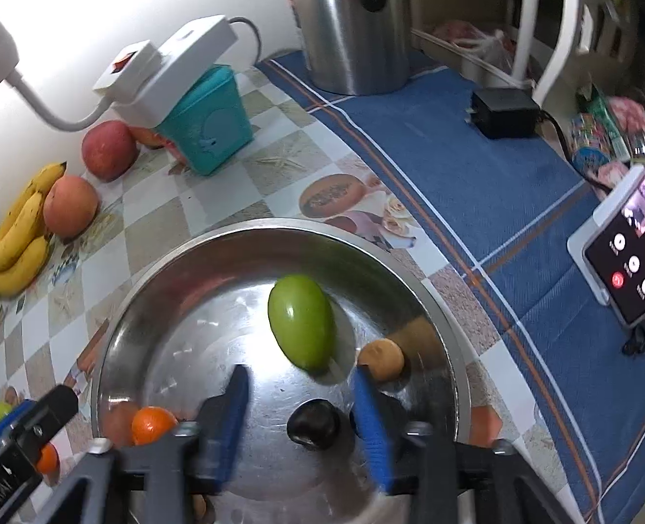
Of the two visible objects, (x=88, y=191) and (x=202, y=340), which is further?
(x=88, y=191)

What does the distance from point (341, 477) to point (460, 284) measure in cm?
14.1

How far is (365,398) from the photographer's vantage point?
9.4cm

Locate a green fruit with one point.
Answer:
[301,320]

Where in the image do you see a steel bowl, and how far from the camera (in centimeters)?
(430,305), 14.7 centimeters

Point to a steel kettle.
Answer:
(353, 25)

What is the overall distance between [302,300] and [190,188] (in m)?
0.175

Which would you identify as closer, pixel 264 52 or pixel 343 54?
pixel 343 54

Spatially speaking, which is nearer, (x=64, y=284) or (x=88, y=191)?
(x=64, y=284)

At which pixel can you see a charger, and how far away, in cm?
(502, 112), 21.7 cm

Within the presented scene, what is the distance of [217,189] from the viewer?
250mm

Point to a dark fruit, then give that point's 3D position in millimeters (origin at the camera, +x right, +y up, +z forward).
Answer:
[314, 422], at (-3, -81, 137)

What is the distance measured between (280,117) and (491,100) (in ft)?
0.701

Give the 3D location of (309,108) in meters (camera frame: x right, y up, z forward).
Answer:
(-0.011, 0.164, 0.289)

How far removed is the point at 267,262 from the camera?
0.635 ft

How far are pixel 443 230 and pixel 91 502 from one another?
9.09 inches

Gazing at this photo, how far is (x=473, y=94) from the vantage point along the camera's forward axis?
23.4 centimetres

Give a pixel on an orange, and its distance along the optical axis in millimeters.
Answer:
[152, 423], 138 millimeters

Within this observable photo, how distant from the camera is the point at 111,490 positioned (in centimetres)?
4.2

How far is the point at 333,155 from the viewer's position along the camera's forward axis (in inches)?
9.74

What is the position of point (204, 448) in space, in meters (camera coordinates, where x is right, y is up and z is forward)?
(-0.031, -0.049, 0.064)

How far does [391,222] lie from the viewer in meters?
0.209

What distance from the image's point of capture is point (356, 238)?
17.1cm
